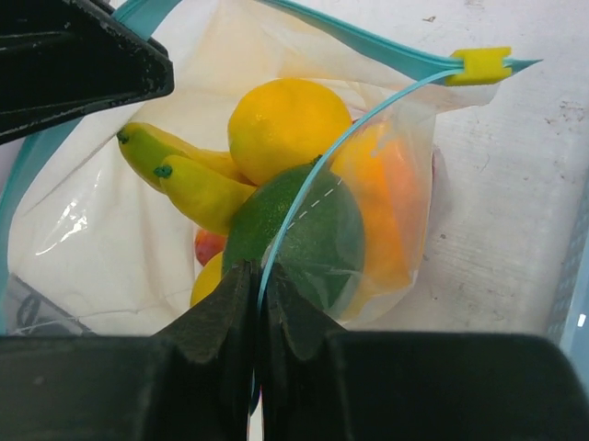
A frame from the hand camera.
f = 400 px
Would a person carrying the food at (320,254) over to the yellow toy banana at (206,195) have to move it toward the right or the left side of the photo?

Left.

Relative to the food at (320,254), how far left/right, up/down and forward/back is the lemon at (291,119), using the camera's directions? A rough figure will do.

Left 1 cm, up 7 cm and forward 5 cm.

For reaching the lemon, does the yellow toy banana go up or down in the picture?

Up.

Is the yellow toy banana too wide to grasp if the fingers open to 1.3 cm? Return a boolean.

True

